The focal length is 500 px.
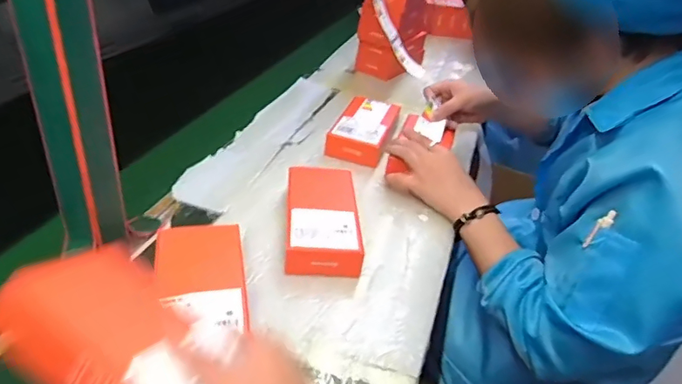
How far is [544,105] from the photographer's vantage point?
92.3cm

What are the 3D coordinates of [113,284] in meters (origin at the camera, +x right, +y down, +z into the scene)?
(-0.161, 0.066, 0.357)

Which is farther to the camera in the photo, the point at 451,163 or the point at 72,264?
the point at 451,163

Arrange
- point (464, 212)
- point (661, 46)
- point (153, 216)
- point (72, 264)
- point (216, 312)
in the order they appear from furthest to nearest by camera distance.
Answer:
point (464, 212) > point (153, 216) > point (661, 46) > point (216, 312) > point (72, 264)

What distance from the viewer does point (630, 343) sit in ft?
1.71

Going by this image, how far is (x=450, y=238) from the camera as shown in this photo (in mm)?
721

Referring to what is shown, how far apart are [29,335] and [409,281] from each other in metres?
0.43

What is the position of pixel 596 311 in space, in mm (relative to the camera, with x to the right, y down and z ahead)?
(282, 131, 553)

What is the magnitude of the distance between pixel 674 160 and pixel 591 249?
0.13 metres

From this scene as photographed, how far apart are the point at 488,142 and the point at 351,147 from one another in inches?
33.69

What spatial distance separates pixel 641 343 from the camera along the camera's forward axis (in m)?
0.52

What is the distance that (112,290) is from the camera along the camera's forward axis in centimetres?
35.3

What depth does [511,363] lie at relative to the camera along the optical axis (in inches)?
30.54

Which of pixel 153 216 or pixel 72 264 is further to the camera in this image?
pixel 153 216

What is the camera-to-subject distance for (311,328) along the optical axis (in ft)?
1.81

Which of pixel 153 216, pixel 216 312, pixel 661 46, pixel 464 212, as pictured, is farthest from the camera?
pixel 464 212

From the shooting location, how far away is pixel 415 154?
31.17 inches

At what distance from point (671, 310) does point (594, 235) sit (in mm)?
101

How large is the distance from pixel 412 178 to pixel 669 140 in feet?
1.19

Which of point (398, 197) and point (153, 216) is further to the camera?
point (398, 197)

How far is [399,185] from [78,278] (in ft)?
1.77

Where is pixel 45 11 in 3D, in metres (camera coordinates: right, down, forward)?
(-0.235, -0.143, 0.400)

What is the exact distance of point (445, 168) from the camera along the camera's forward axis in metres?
0.77
